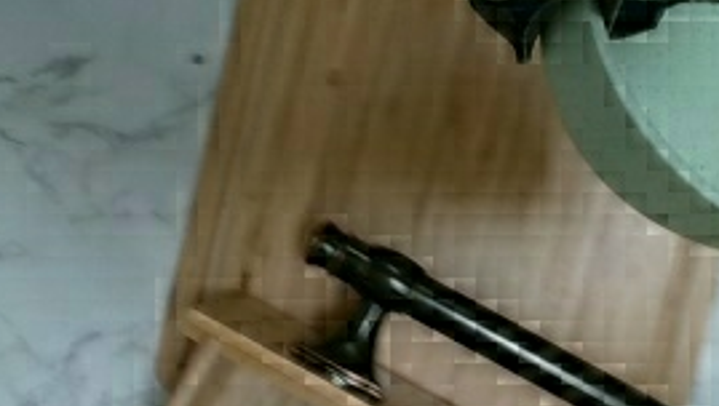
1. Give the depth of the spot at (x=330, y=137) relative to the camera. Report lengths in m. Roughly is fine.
Around 0.47 metres.
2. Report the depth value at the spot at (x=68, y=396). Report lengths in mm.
Depth: 497 millimetres.
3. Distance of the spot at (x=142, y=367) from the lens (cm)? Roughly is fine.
Estimated at 49 centimetres.
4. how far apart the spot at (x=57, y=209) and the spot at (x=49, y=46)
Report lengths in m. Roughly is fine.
0.10 metres or so.
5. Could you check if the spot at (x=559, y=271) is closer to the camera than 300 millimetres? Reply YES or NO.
NO.
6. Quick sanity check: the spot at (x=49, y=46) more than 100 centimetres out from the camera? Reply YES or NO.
NO.
